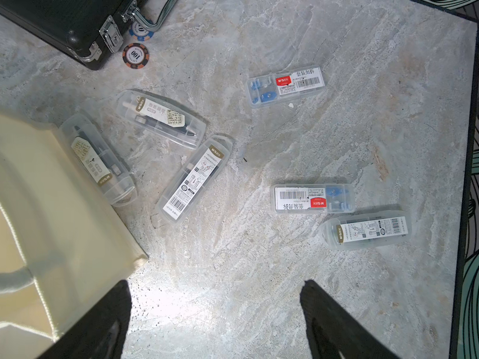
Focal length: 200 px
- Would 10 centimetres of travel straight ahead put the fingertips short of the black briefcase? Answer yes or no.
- Yes
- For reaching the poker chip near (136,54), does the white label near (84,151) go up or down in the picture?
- Up
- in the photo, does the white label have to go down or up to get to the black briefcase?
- Up
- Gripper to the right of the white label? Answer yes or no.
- Yes
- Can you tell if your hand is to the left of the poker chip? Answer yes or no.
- No
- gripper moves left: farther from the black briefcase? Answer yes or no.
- No
